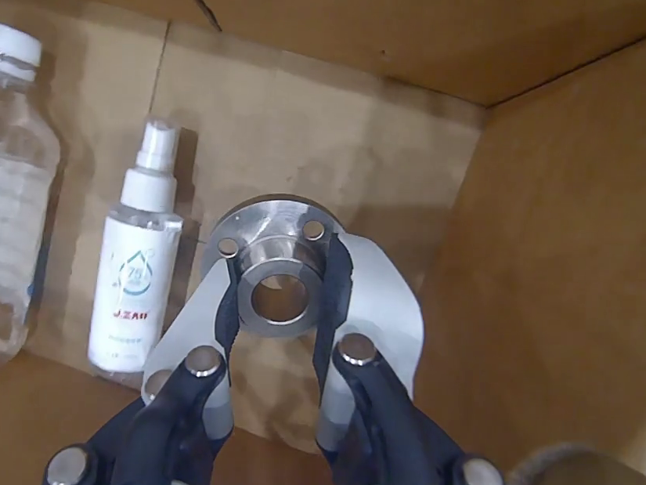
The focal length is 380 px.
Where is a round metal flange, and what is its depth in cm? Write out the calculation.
Position in the image: (282, 237)
Endpoints: (248, 330), (285, 196)
Size in pixels = √((285 − 248)² + (330 − 196)²) = 139 px
Physical size ≈ 5.2 cm
Distance from the camera = focal length × physical size / size in pixels = 380 × 5.2 / 139 = 14.2 cm
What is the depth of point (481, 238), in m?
0.156
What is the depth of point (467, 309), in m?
0.151
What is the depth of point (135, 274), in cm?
18.3
